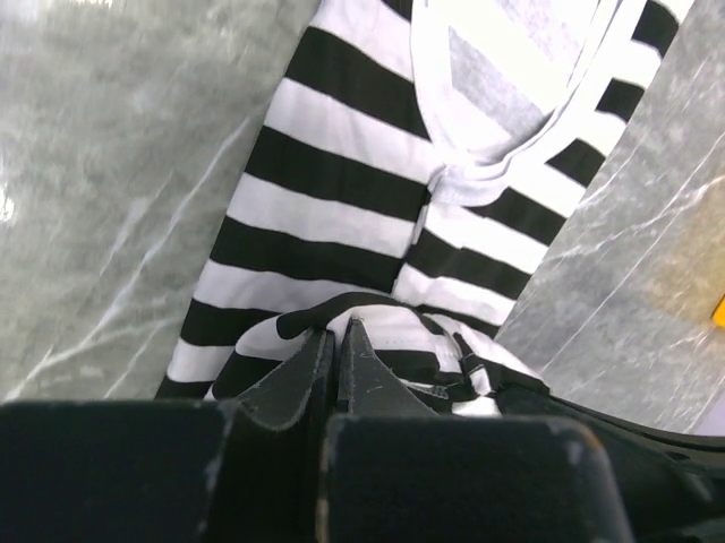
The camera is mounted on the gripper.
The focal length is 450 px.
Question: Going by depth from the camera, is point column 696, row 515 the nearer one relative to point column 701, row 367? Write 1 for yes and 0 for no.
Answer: 1

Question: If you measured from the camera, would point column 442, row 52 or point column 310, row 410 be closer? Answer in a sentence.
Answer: Point column 310, row 410 is in front.

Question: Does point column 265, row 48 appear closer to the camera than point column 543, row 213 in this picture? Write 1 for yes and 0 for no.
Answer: 1

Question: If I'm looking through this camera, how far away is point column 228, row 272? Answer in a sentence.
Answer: It's about 0.187 m away.

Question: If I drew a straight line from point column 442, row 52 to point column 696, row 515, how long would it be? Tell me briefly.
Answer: About 0.215 m apart.

